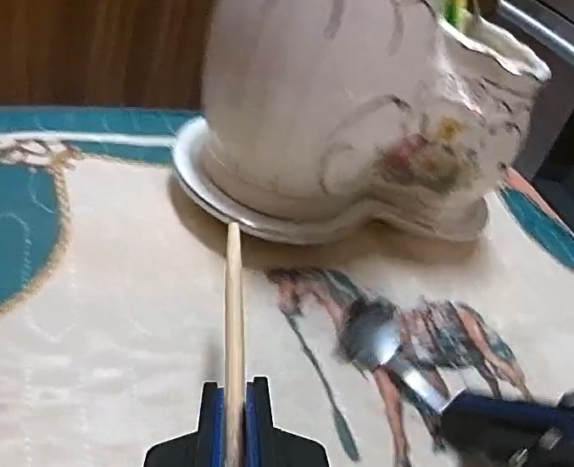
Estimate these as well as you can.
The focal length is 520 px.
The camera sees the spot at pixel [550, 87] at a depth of 58.6 centimeters.
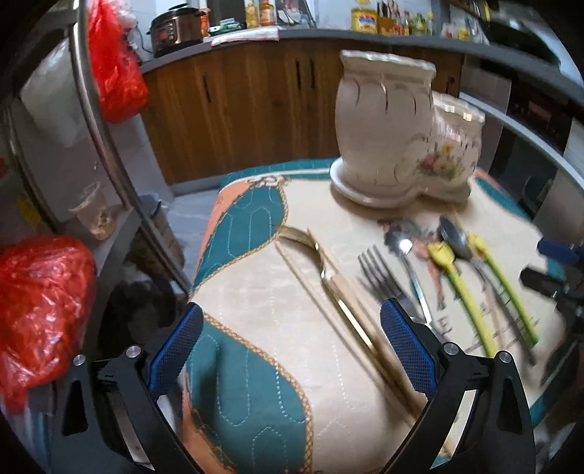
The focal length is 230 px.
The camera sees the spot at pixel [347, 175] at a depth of 22.0 centimeters.
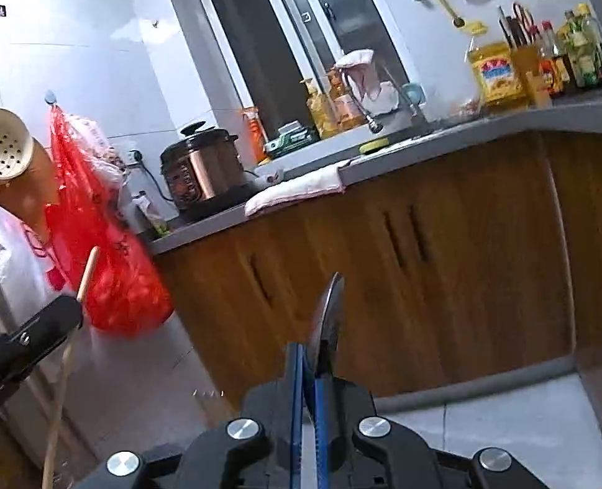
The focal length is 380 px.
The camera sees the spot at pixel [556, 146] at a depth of 66.2 centimeters.
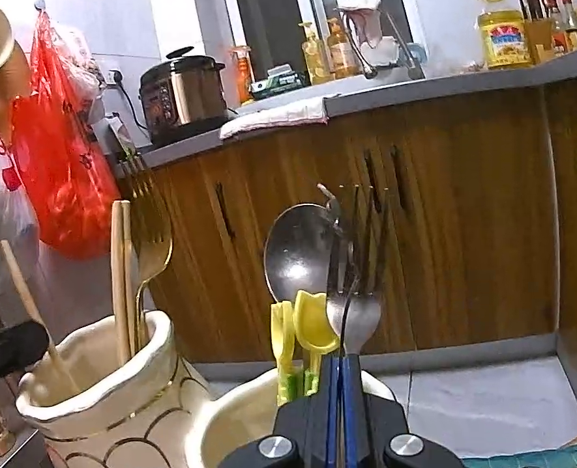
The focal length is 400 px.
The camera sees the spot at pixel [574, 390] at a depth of 74.1 centimeters.
